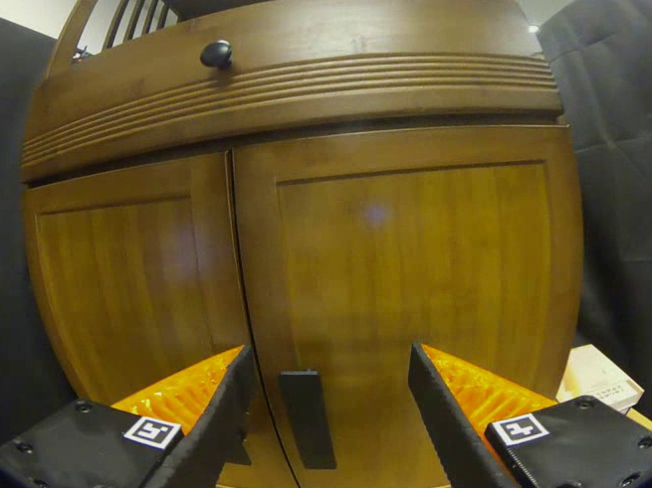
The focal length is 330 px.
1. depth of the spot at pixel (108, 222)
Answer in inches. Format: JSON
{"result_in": 9.2}
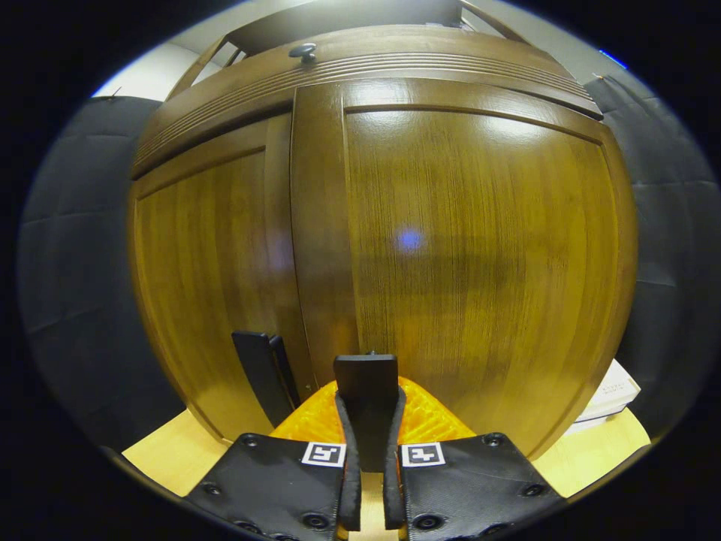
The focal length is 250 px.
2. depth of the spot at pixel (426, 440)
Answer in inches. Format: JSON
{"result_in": 2.5}
